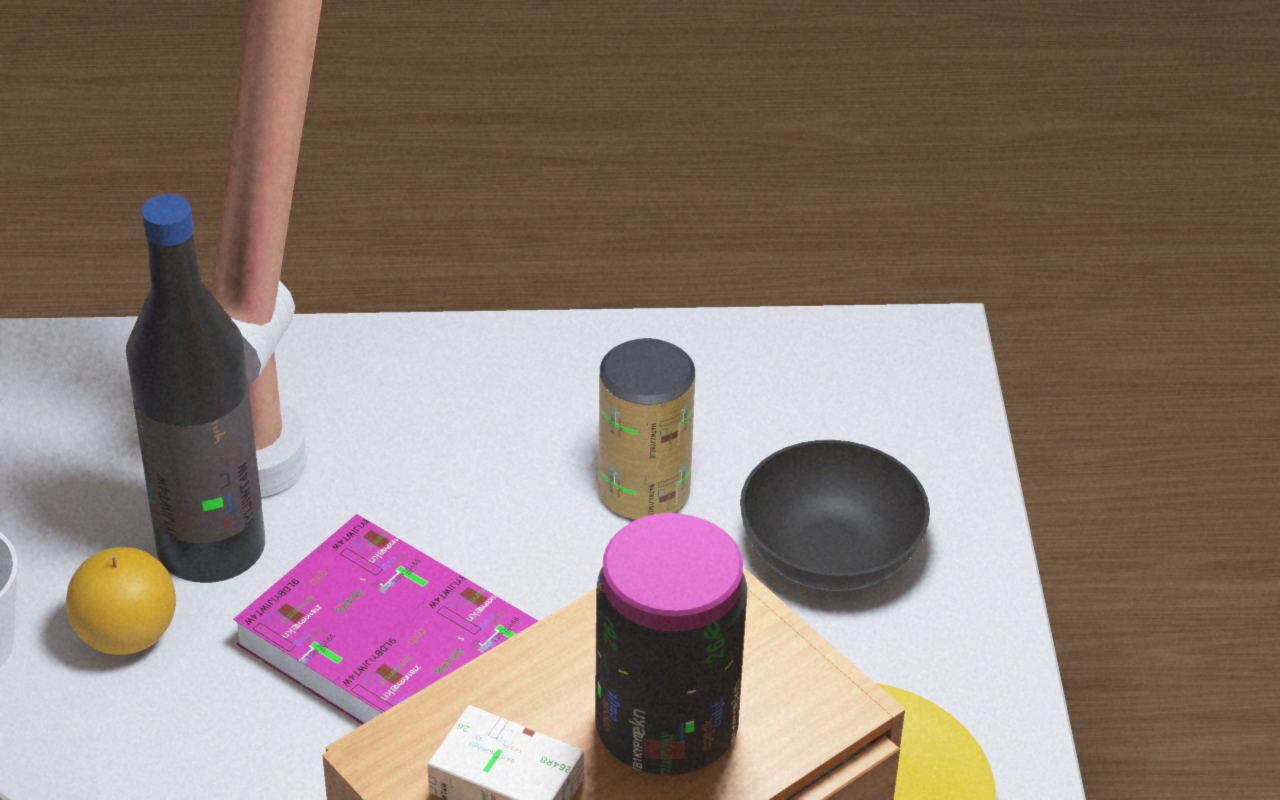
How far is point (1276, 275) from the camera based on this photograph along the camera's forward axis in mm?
3420

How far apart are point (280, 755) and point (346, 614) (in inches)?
4.30

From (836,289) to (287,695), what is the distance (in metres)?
1.714

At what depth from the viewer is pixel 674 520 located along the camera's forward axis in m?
1.341

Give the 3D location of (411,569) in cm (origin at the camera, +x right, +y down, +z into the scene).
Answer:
(-15.5, 11.5, 182.3)

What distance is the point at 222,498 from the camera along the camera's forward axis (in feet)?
5.892

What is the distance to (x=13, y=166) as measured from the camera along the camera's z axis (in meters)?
3.535

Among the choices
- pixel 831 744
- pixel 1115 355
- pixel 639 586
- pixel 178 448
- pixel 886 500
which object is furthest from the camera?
pixel 1115 355

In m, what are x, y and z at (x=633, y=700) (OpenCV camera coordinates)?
(-0.003, 0.151, 1.343)

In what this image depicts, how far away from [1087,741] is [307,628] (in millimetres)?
1301

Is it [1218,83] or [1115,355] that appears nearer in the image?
[1115,355]

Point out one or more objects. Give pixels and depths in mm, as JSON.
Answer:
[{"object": "jar", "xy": [669, 643], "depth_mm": 1307}, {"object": "bowl", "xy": [834, 513], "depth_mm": 1899}]

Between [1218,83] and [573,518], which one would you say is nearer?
[573,518]

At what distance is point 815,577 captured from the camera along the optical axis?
5.923 ft

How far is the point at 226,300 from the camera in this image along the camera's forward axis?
5.887 feet

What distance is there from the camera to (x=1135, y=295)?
11.111 feet

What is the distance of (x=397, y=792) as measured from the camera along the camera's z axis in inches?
54.04

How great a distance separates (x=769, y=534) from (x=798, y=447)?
66 mm
